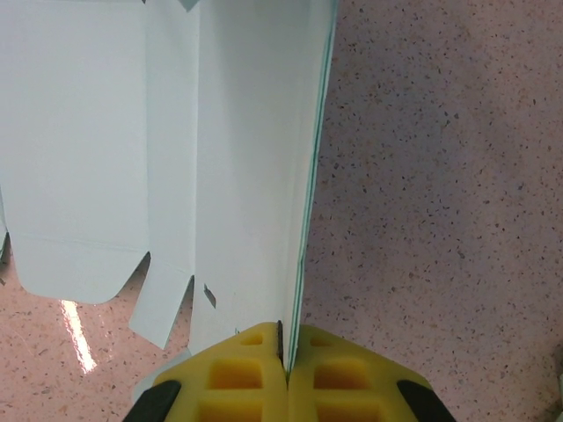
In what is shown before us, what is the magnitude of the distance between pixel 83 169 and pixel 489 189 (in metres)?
0.289

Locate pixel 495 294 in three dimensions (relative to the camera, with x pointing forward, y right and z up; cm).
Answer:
(27.0, 16.8, -6.4)

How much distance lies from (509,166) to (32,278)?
0.358m

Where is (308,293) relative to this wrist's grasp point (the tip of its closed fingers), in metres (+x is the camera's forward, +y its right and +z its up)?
(0.160, 0.017, -0.023)

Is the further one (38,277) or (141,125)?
(38,277)

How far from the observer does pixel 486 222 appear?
10.63 inches

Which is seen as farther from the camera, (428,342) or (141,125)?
(428,342)

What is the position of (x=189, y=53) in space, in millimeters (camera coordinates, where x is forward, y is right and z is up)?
(179, -49, 85)

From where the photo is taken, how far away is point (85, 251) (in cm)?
20.8

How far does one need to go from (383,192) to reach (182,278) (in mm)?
157

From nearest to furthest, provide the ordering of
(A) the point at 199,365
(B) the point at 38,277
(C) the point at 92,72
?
(A) the point at 199,365 → (C) the point at 92,72 → (B) the point at 38,277

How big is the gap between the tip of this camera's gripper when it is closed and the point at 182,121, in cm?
13.8

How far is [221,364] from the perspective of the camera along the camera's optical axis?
7.0cm

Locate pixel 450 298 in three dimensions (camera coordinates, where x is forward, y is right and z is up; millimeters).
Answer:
(266, 130, -65)

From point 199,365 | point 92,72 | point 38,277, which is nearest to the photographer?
point 199,365

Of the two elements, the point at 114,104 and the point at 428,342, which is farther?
the point at 428,342

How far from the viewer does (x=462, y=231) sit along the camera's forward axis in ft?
0.877

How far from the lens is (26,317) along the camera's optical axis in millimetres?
230

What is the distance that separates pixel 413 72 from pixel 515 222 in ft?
0.474

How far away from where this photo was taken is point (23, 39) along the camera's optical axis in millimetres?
190

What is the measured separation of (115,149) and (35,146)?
46 millimetres

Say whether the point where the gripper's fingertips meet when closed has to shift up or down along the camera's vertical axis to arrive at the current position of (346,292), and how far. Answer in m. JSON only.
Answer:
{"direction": "down", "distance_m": 0.023}

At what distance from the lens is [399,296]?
26.1 cm

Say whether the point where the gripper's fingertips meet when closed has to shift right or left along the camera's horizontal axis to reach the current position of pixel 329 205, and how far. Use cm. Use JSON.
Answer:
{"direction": "right", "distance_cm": 3.3}

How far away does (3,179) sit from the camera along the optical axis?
199 millimetres

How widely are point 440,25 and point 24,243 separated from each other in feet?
1.094

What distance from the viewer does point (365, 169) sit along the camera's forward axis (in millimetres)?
259
